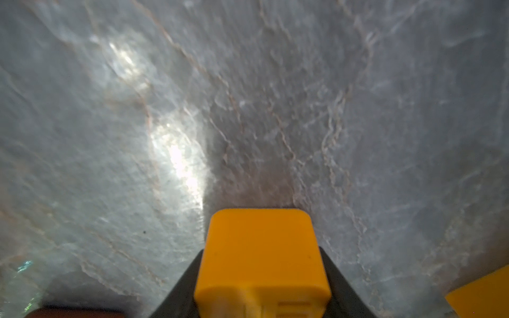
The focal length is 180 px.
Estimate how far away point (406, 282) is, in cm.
13.0
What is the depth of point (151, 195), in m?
0.078
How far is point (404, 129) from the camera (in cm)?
6.8
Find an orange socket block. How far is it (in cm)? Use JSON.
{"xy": [261, 256], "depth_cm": 6.7}
